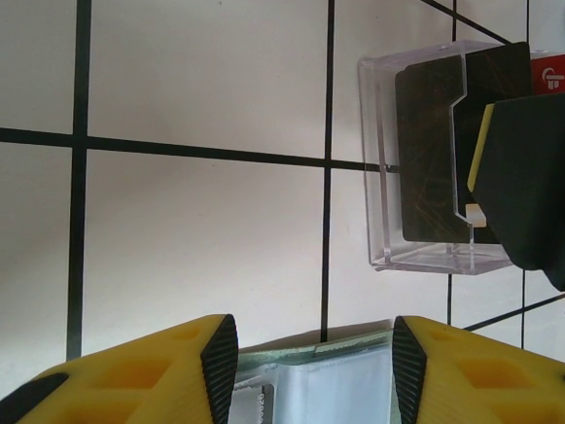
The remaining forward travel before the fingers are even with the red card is 12 cm.
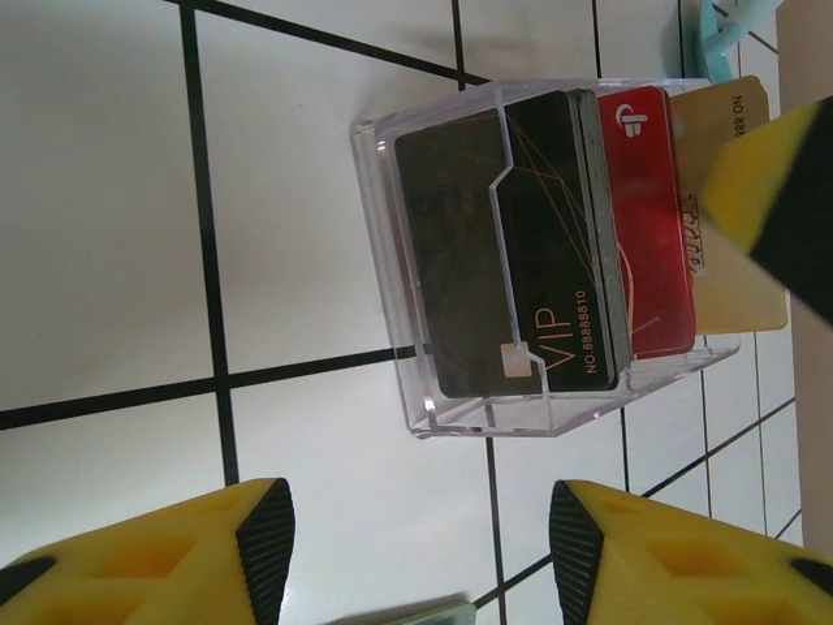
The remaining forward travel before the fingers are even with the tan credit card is 9 cm.
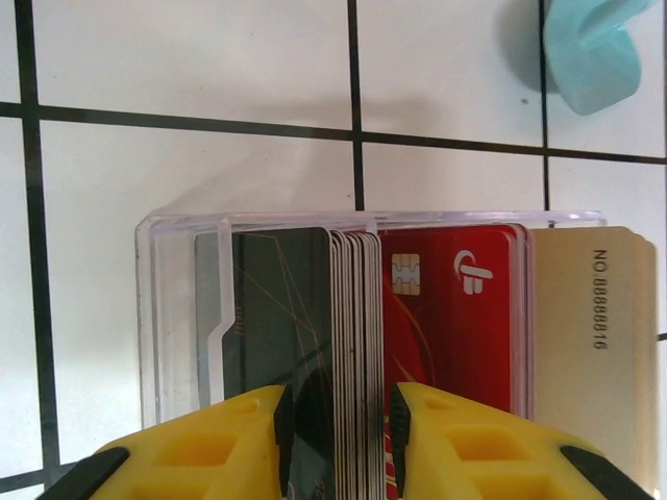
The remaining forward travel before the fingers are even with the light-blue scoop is 15 cm.
